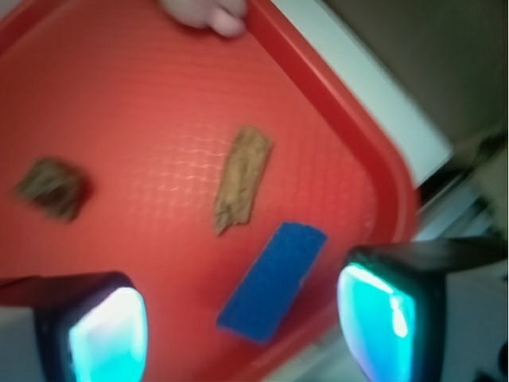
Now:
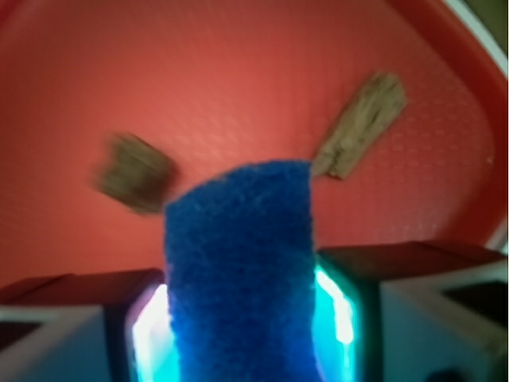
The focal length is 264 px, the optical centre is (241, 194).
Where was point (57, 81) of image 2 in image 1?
[18, 104]
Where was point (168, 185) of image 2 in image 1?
[78, 200]
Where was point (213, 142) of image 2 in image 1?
[121, 172]
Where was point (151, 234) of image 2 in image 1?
[60, 238]
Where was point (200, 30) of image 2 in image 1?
[128, 81]
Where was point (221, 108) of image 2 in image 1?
[133, 145]
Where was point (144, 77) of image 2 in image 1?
[79, 112]
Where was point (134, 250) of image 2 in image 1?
[44, 248]
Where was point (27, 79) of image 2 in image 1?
out of view
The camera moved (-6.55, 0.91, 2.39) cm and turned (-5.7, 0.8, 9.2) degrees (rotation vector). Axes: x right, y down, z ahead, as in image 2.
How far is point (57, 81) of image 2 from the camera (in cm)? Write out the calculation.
In image 1: (18, 104)
Lens distortion: too large to triangulate
Depth ≈ 13.4 cm
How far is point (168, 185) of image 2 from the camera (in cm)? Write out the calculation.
In image 1: (78, 200)
Lens distortion: too large to triangulate
Depth ≈ 13.3 cm
